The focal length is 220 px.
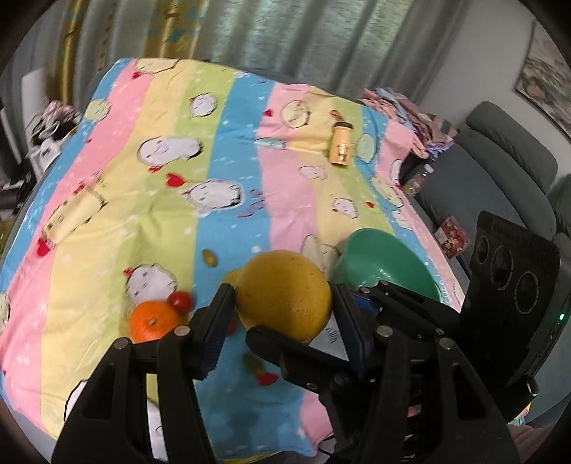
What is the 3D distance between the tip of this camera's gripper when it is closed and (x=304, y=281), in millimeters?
29

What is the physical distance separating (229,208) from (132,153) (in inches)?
12.00

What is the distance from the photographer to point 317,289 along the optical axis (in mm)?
106

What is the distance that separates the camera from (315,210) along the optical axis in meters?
0.45

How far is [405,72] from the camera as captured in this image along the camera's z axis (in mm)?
949

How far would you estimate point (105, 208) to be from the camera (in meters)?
0.27

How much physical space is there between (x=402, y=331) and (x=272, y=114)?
24.63 inches

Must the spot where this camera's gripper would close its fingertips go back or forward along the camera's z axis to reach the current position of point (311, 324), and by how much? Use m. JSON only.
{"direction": "back", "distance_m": 0.031}

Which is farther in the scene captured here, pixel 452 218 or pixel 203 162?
pixel 452 218

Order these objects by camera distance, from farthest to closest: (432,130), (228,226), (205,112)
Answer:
(432,130) > (205,112) > (228,226)

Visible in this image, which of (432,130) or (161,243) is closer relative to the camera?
(161,243)

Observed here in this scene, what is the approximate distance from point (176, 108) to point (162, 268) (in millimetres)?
474

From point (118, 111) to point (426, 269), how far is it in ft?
2.75

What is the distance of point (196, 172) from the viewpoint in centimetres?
42.4

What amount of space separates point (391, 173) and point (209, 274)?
0.79 m

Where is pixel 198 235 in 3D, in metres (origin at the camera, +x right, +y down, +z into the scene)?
(-0.134, 0.003, 0.317)

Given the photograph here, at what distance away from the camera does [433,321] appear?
11.8cm

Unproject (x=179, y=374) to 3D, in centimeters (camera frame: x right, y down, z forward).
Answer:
(-3.3, 4.4, 5.1)

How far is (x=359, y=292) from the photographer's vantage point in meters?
0.14

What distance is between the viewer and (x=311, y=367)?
8.1 cm

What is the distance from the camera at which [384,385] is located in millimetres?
49

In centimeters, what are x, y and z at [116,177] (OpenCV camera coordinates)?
(-34.9, -11.5, 33.8)

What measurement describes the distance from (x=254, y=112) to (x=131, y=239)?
491mm

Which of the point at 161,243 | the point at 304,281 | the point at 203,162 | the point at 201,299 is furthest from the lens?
the point at 203,162

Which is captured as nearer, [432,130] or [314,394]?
[314,394]

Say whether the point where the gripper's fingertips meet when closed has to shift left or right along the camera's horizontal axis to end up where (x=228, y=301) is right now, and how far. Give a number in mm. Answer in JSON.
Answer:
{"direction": "left", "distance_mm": 28}

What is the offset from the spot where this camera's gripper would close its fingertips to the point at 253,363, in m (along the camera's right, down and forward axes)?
(-0.038, 0.119, 0.095)
